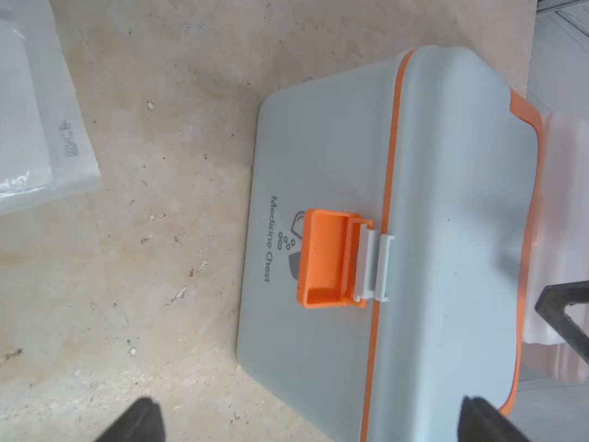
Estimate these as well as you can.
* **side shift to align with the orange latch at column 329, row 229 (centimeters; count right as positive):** 1.5
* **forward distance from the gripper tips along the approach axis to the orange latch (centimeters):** 9.5
